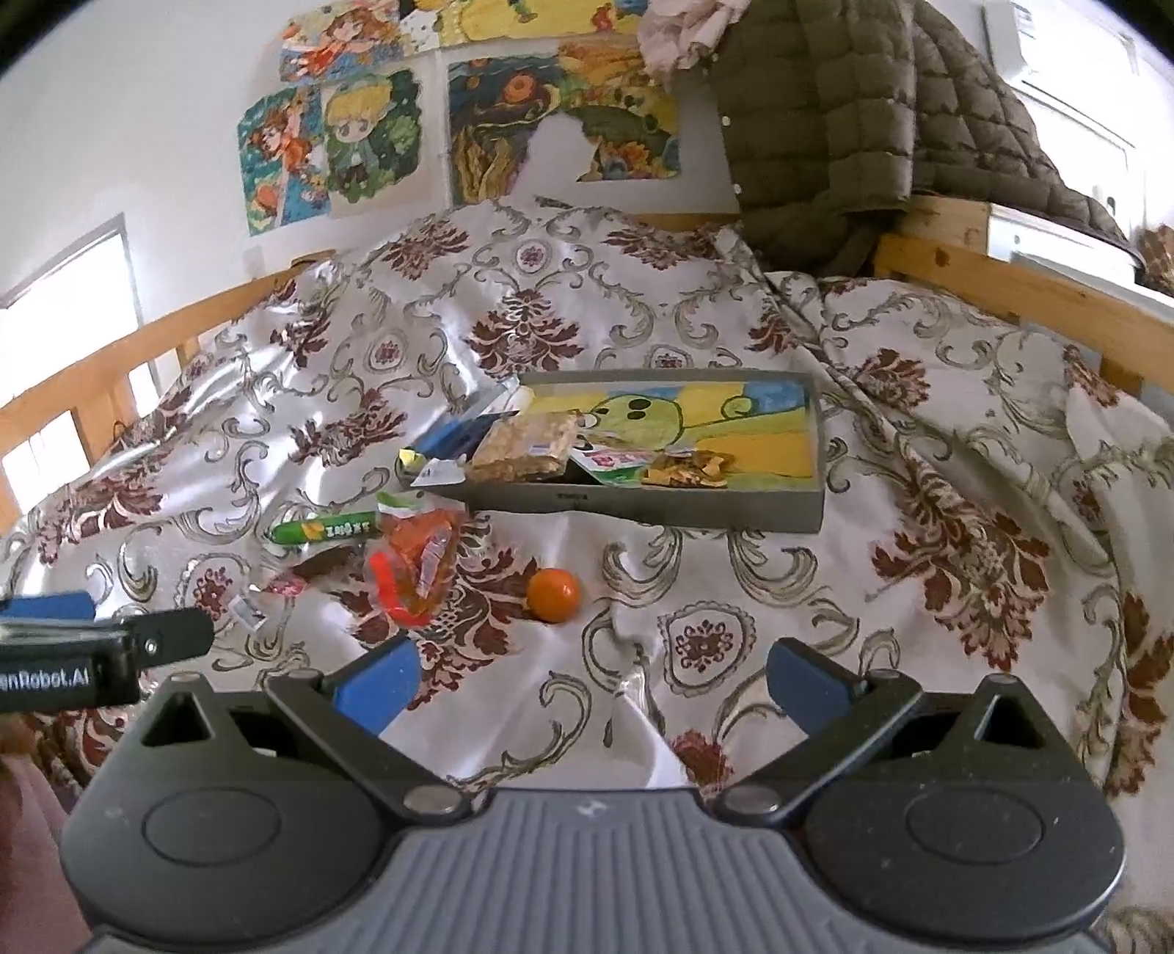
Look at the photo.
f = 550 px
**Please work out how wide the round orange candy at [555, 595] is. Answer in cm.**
3.5 centimeters or so.

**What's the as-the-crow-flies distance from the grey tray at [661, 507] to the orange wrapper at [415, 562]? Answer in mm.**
177 millimeters

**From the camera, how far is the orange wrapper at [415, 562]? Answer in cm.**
That's 36.5 centimeters.

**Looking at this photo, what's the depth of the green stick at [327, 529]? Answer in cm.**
Roughly 40.2 centimeters.

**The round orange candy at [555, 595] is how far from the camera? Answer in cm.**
Somewhere near 33.8 centimeters.

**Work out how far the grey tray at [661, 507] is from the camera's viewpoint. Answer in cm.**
It's about 38.4 centimeters away.

